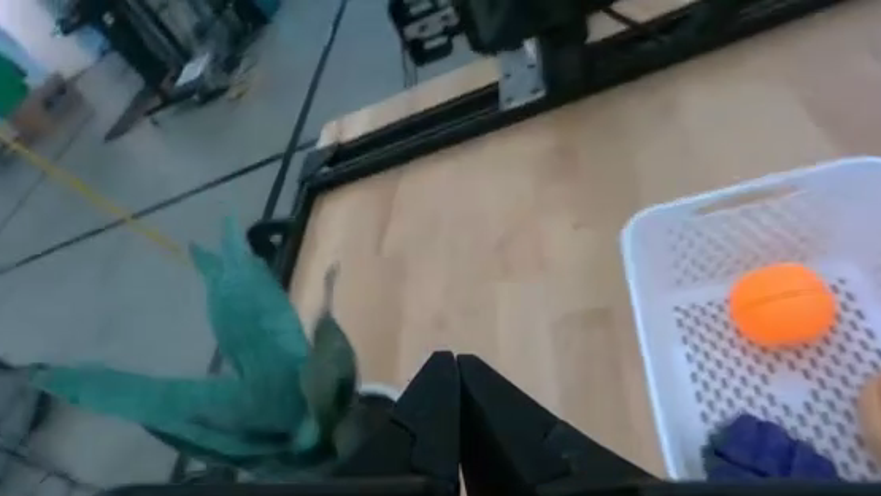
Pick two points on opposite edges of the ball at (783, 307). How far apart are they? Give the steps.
Real span ~ 4.9 cm
Opposite edges: (783, 263), (783, 345)
Span in the image = 345 - 263 = 82 px
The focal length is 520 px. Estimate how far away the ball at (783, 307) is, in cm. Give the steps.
Depth = focal length * real span / span in the image = 520 * 4.9 / 82 = 31.1 cm
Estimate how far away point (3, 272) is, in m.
3.583
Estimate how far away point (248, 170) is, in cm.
280.4
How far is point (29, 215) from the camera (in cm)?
402.5
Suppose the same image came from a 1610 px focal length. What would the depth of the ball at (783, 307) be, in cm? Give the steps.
Depth = focal length * real span / span in the image = 1610 * 4.9 / 82 = 96.2 cm
